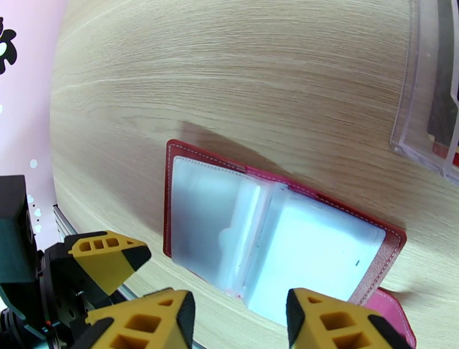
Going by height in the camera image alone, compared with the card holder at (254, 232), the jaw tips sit lower.
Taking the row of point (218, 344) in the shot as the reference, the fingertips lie above it.
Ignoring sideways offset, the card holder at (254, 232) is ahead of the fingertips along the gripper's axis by 55 millimetres.
